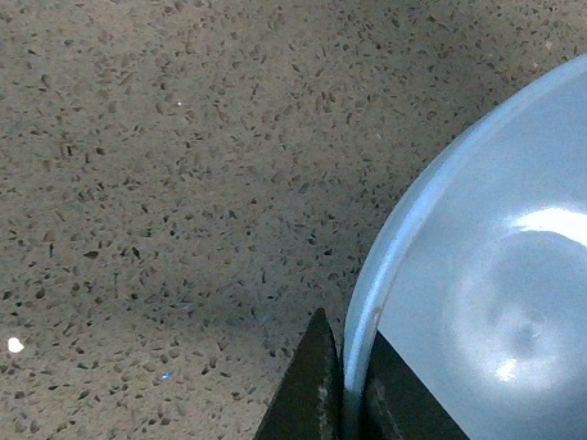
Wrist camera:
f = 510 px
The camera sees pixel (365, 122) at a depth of 16.7 cm.
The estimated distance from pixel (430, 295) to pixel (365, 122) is 6.6 cm.
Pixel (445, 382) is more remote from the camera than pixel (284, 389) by 5.2 cm.
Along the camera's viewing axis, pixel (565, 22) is 20.1 cm out.
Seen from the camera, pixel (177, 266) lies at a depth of 14.4 cm.
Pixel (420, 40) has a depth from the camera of 17.8 cm.
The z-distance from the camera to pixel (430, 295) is 12.6 cm.
